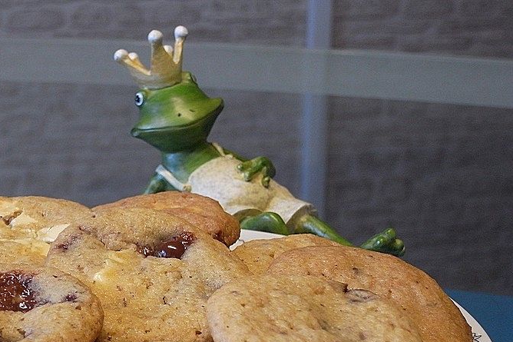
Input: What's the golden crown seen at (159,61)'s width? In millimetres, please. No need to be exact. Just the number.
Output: 36
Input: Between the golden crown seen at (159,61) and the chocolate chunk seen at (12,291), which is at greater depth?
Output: golden crown
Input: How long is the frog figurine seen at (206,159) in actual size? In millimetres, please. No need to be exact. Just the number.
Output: 182
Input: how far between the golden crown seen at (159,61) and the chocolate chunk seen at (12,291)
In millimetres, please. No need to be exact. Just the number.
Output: 240
